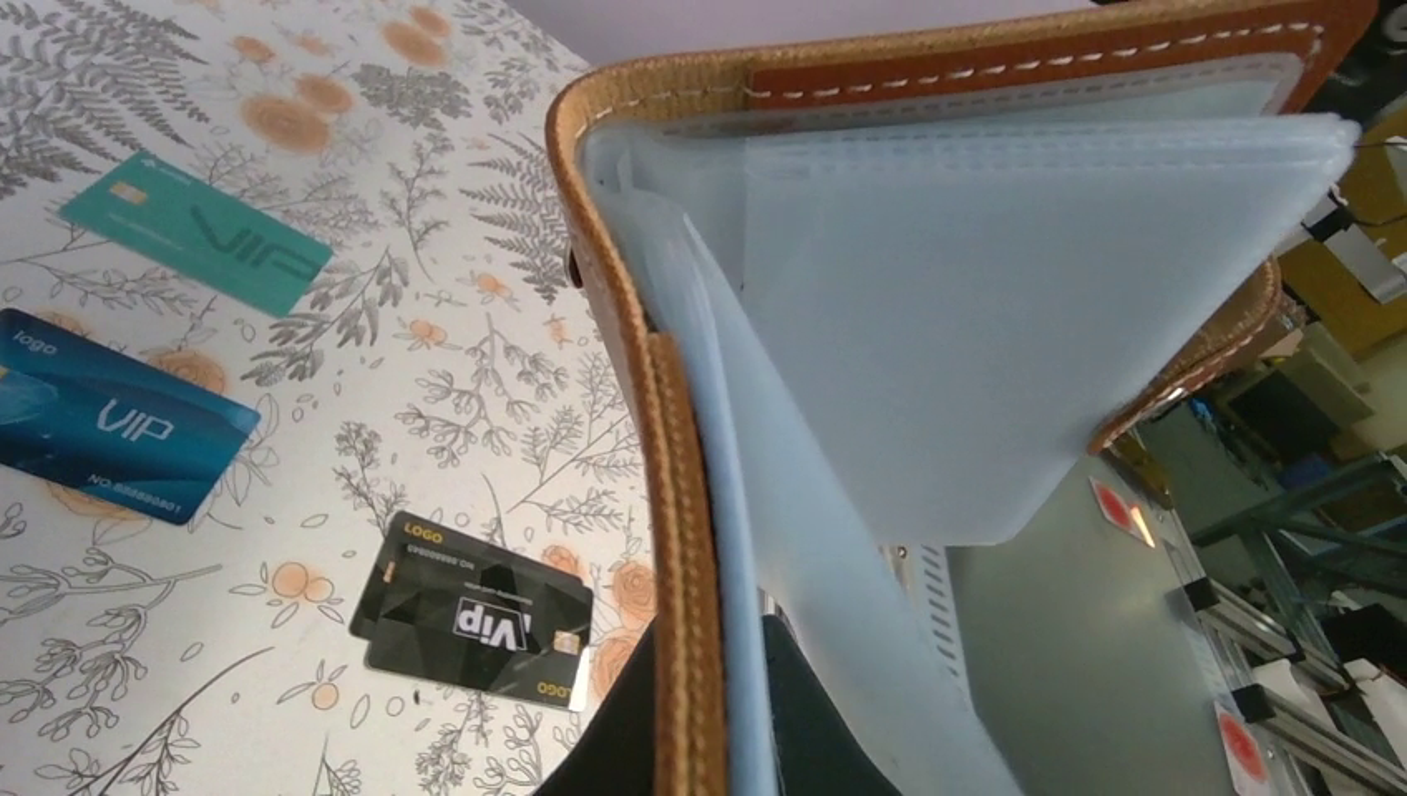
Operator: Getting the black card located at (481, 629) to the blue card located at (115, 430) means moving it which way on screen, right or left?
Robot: left
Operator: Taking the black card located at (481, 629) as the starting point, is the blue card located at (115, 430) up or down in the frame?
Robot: up
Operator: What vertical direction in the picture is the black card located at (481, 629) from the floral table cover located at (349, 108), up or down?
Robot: down
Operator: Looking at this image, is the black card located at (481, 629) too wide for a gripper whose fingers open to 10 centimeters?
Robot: no
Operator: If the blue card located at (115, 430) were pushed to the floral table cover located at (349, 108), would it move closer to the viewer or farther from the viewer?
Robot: farther
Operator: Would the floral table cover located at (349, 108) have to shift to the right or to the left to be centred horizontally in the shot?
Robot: right
